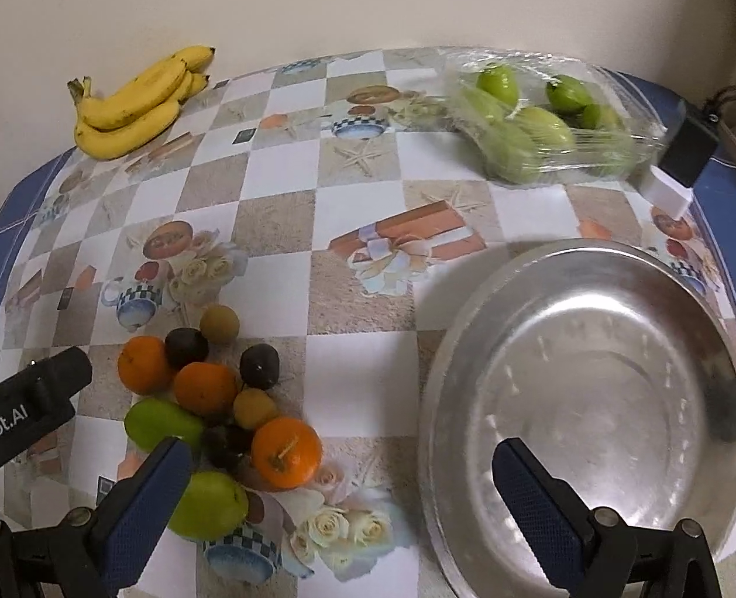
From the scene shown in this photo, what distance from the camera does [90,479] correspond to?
0.180 m

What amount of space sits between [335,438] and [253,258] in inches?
5.43

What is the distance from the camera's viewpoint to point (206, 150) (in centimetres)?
31.9

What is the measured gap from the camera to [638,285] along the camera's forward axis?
18.8cm

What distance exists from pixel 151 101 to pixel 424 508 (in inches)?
18.74

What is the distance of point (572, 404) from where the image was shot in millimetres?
178

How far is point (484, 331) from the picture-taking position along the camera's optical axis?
184mm

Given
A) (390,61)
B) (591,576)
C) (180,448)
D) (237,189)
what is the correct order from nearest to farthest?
(591,576) → (180,448) → (237,189) → (390,61)

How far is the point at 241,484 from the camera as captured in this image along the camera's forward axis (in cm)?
17.7

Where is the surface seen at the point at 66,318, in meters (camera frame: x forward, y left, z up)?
(0.251, 0.283, -0.009)

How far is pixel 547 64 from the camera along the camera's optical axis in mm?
262

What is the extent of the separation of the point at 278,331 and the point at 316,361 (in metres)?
0.032

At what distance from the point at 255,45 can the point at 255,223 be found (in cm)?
29.6

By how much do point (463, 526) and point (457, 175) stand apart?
23.7cm

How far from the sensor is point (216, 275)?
0.243 meters

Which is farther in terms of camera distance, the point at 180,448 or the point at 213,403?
the point at 213,403

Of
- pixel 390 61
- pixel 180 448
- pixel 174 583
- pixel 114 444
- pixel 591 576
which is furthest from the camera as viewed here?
pixel 390 61

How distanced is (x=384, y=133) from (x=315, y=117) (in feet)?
0.246

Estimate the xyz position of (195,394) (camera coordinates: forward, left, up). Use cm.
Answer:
(17.6, 9.5, -5.1)

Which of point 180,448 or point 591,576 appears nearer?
point 591,576

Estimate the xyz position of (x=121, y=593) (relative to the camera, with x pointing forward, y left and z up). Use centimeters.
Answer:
(13.9, 16.8, -20.0)

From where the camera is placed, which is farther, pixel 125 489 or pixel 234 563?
pixel 234 563

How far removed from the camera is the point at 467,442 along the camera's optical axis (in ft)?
0.566
